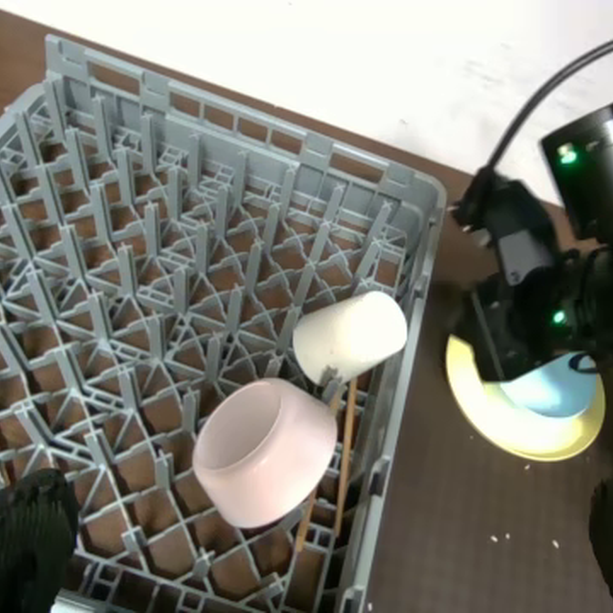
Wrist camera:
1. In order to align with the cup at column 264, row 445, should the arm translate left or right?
left
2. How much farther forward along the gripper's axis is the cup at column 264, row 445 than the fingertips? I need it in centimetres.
approximately 24.1 centimeters
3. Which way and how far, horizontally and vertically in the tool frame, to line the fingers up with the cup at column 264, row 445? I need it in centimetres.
4.4 centimeters left, 19.1 centimeters down
